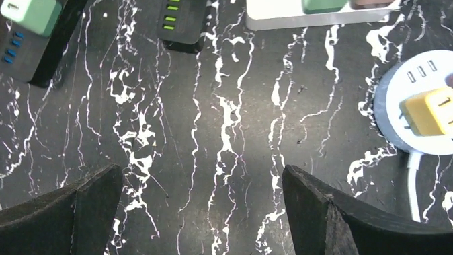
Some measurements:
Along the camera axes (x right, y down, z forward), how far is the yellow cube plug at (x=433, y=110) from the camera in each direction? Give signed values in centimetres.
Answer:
19.3, -2.4, 25.5
